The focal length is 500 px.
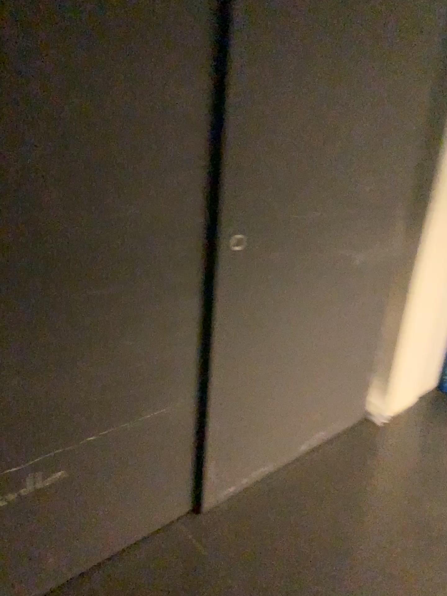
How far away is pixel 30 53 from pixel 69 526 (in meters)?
1.32

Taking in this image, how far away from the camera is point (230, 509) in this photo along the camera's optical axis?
190 cm

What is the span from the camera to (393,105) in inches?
75.3

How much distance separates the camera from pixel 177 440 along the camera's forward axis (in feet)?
5.74

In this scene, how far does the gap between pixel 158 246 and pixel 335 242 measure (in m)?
0.82

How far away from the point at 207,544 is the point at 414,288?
1.51 metres

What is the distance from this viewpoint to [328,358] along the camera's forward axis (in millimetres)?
2193

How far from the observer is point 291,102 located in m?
1.53

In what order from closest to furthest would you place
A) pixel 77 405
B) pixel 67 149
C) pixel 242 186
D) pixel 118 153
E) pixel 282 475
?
pixel 67 149, pixel 118 153, pixel 77 405, pixel 242 186, pixel 282 475

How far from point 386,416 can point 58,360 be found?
1.83 m

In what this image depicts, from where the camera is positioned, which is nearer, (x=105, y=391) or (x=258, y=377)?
(x=105, y=391)

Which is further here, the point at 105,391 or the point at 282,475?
the point at 282,475

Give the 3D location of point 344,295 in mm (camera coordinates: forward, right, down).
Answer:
(2121, 521, 18)

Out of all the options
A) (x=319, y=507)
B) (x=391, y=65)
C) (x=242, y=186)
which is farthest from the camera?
(x=319, y=507)

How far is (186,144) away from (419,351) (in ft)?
6.06

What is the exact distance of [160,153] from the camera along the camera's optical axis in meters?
1.33

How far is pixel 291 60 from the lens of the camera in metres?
1.47

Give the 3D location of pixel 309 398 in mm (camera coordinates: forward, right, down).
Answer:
(2195, 385, 472)

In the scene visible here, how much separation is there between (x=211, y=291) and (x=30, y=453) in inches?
27.4

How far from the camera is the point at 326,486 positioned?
204cm

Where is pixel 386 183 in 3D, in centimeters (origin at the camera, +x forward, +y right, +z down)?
(207, 68, -45)

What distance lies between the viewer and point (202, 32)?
128 cm

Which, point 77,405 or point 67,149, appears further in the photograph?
point 77,405
